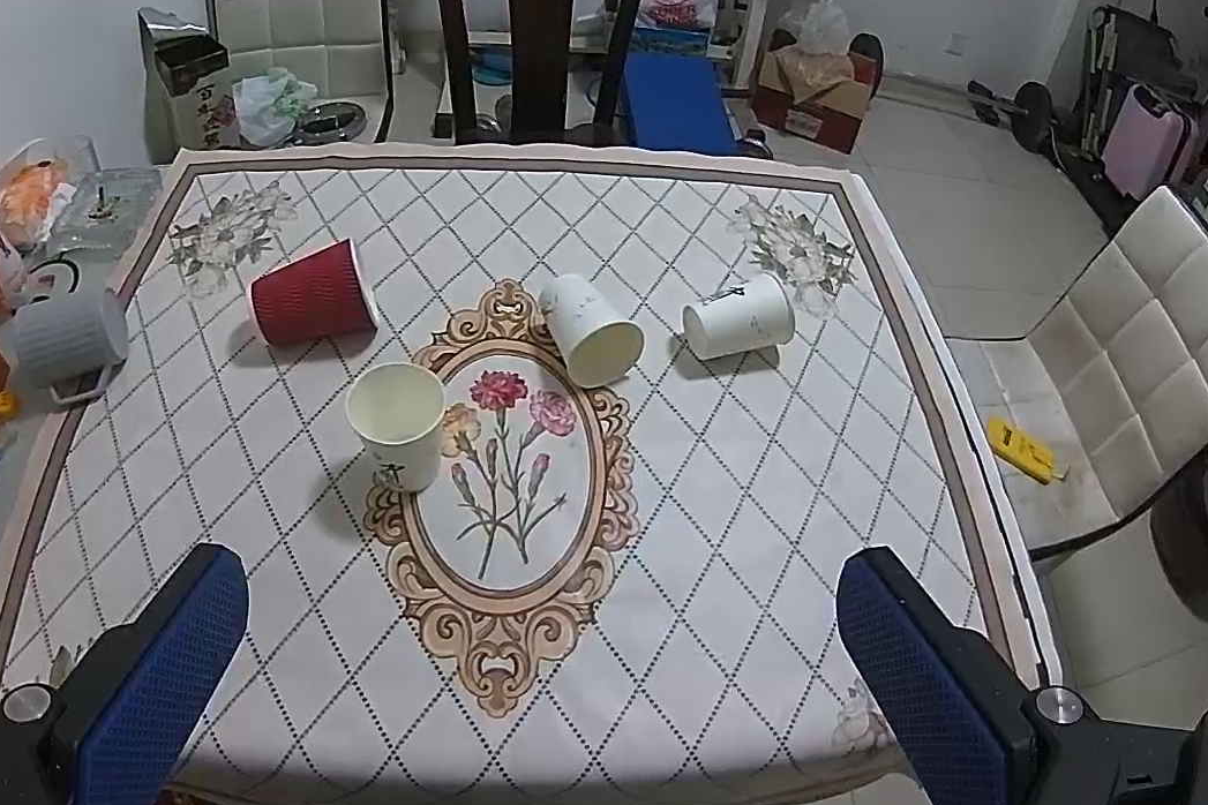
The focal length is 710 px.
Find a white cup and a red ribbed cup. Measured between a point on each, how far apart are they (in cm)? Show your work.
White cup: at (591, 328), depth ~ 58.9 cm
Red ribbed cup: at (313, 291), depth ~ 60.3 cm
Difference across the image ~ 24.4 cm
Depth difference = 60.3 - 58.9 = 1.4 cm
Distance = sqrt(difference across the image**2 + depth difference**2) = sqrt(24.4**2 + 1.4**2) = 24.4 cm
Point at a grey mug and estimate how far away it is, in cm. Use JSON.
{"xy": [72, 341], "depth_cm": 56.0}
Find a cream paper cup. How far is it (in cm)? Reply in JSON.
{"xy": [395, 428], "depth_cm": 50.6}
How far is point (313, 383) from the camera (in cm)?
62.1
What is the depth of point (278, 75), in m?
1.37
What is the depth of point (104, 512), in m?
0.52
